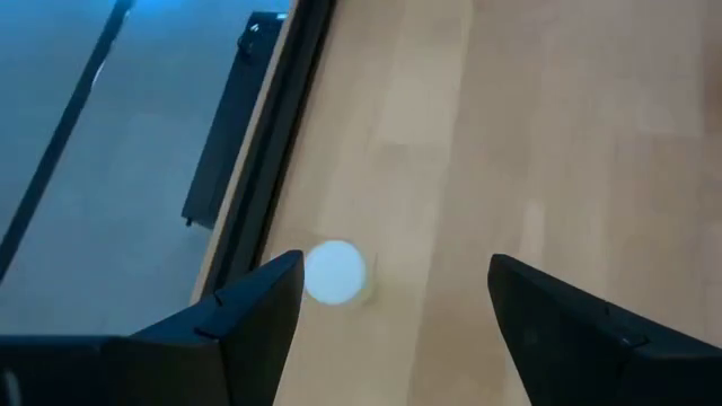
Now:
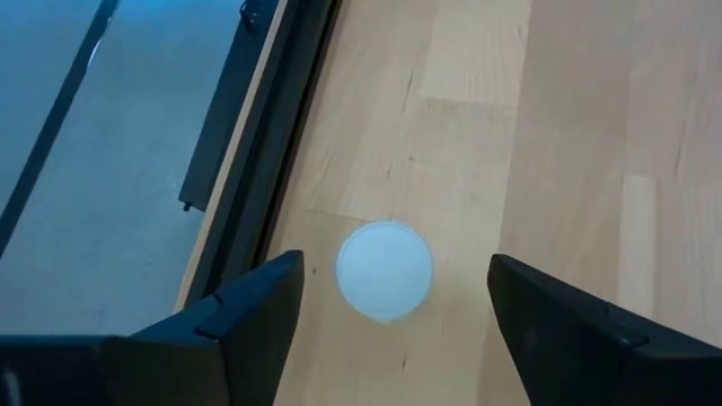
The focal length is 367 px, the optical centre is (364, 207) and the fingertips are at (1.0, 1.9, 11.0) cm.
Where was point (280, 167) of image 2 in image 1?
[270, 194]
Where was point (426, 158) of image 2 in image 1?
[380, 189]
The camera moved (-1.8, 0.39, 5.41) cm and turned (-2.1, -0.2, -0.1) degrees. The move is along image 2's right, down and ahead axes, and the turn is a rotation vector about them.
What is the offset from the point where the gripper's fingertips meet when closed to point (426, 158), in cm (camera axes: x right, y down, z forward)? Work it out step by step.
Match in image 1: (380, 189)
Lens distortion: small
With the camera's turn undone = (380, 189) rotated by (2.1, 0.2, 0.1) degrees = (381, 176)
Shift in x = 381 - 426 = -45 px
Pixels from centre = 381 - 364 = 17 px
Depth = (focal length · move right - pixels from centre · move ahead) / shift = (367 · (-1.8) - 17 · 5.41) / (-45) = (-660.6 - 91.97) / (-45) = -752.57 / (-45) = 16.7 cm
Right of the camera = (x - centre x) · depth / focal length = (426 - 364) · 16.7 / 367 = 2.8 cm
Down from the camera = (y - centre y) · depth / focal length = (158 - 207) · 16.7 / 367 = -2.2 cm
From the fingertips = (right, down, depth) - fingertips = (2.8, -2.2, 16.7) - (1.0, 1.9, 11.0) = (1.8, -4.1, 5.7) cm
Between the fingers? no
